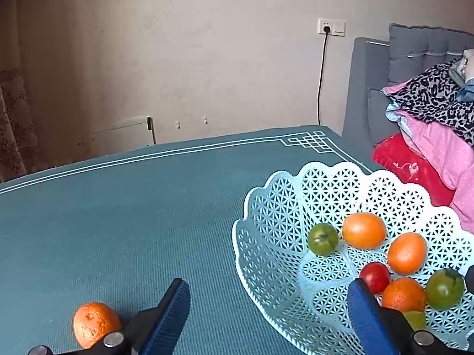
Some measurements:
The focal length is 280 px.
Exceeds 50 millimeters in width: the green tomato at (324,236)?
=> No
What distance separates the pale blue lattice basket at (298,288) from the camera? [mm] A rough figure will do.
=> 229 millimeters
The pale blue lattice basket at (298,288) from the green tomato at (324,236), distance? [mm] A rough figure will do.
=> 50 millimeters
